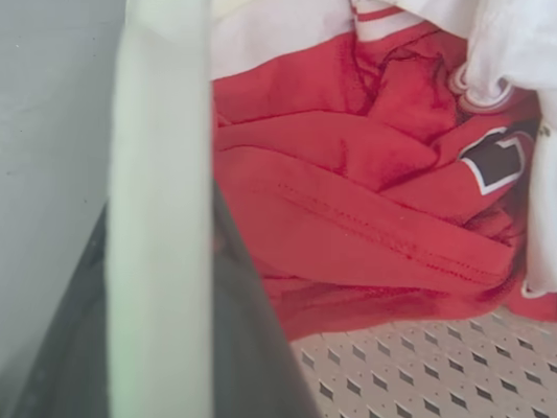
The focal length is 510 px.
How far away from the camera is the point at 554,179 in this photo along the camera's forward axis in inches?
8.66

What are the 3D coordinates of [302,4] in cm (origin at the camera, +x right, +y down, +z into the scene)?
(1.1, -9.1, 22.6)

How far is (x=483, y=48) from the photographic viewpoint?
20.8 centimetres

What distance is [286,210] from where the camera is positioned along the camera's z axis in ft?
0.704

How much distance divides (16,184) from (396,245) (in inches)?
12.98

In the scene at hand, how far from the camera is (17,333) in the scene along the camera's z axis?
0.430 meters

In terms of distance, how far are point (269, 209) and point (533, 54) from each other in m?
0.113

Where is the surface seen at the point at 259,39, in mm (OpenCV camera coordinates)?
(-8, -76, 225)

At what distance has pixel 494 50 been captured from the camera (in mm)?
206

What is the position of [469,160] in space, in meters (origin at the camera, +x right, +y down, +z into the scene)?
(0.078, -0.021, 0.230)

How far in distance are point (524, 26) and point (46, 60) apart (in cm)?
34.8

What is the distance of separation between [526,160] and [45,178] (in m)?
0.356

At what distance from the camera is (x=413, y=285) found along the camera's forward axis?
228 mm

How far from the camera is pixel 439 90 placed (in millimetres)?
235

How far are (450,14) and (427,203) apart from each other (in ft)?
0.256

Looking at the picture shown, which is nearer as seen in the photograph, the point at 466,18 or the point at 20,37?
the point at 466,18

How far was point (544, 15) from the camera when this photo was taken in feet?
0.644

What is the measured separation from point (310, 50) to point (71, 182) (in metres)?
0.284

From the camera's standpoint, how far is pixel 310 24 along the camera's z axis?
22.9 cm

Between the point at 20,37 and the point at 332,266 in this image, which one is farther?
the point at 20,37
